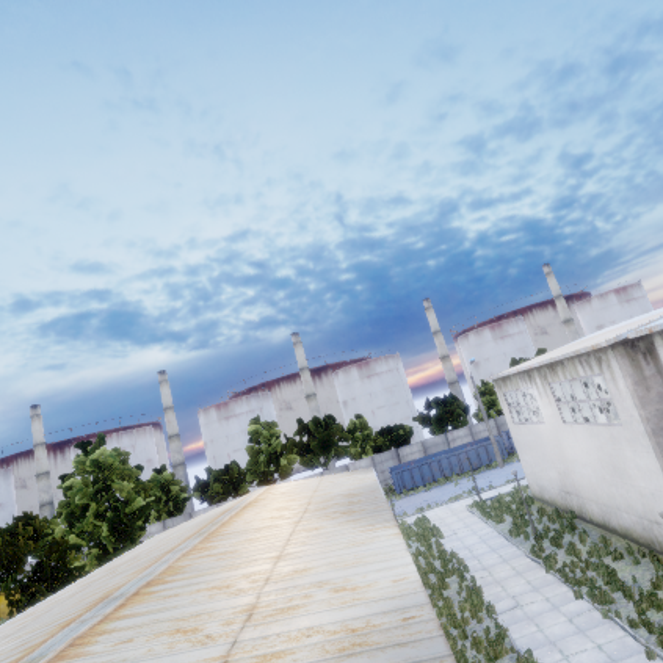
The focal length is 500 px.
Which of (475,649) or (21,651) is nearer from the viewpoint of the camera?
(21,651)

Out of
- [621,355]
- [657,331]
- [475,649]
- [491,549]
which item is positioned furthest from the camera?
[491,549]

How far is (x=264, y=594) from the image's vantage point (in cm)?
1027

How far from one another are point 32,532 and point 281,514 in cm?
1378

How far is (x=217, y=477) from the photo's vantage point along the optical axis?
63.7 m

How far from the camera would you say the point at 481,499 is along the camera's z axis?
35.0 metres

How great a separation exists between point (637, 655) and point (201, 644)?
39.9 feet

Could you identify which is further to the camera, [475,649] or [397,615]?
[475,649]

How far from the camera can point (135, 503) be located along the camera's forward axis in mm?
33460

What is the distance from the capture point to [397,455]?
57.5 m

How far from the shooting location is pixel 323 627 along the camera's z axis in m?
8.05

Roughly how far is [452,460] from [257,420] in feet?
78.1

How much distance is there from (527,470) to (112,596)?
26415 millimetres

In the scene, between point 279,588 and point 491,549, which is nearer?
point 279,588

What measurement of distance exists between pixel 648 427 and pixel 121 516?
28.4 m

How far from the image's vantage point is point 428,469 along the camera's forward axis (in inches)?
1979

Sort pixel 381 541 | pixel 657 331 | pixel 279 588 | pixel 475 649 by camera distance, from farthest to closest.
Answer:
pixel 475 649 → pixel 657 331 → pixel 381 541 → pixel 279 588

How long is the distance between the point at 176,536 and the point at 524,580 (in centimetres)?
1450

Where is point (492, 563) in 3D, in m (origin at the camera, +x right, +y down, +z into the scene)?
(7.65, 10.74, 23.93)

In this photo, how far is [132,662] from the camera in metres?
8.28

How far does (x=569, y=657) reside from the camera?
14.7m

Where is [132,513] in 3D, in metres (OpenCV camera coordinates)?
(-11.96, 10.98, 33.13)

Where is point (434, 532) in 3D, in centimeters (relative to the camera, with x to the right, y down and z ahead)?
(645, 1209, 3131)
